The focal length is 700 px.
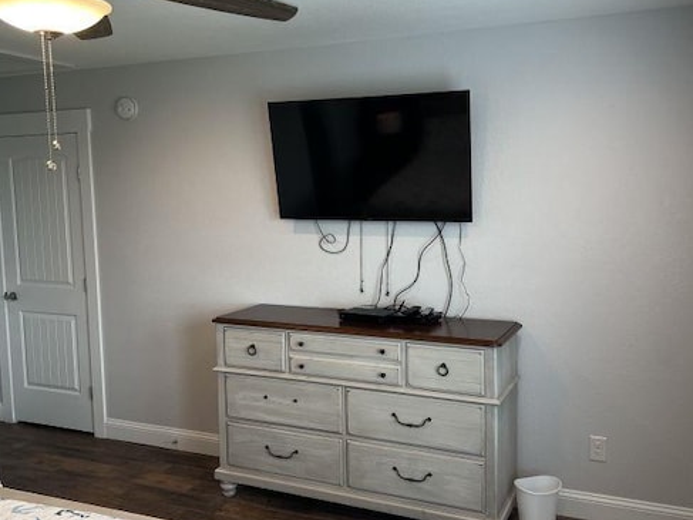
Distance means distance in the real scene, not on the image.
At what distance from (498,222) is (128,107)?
234 cm

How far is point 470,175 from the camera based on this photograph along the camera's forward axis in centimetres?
337

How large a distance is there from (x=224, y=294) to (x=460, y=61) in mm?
1883

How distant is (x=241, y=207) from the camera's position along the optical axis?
13.3 ft

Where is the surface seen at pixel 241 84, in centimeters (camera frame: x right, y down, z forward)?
(-59, -99, 396)

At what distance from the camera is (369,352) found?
3.32 m

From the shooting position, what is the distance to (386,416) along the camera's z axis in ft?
10.8

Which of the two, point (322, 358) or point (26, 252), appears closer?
point (322, 358)

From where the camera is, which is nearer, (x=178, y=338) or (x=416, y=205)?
(x=416, y=205)

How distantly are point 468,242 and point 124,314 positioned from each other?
2.29 m

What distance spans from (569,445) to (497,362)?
2.29 feet

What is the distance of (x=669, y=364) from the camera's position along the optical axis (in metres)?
3.18

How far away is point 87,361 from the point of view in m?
4.62

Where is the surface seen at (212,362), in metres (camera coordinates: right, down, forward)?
(-0.81, 0.62, 4.25)

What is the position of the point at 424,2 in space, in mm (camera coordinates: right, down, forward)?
(322, -1060, 2877)

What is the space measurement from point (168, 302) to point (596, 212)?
8.38 feet

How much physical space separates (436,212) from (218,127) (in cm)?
142

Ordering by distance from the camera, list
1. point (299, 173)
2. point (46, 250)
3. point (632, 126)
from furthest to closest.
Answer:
point (46, 250)
point (299, 173)
point (632, 126)

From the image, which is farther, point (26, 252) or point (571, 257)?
point (26, 252)

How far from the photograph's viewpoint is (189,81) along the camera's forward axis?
4.08 m

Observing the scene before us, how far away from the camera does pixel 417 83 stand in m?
3.53

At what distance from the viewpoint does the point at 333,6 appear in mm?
2929

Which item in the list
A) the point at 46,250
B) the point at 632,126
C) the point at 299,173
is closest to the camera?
the point at 632,126
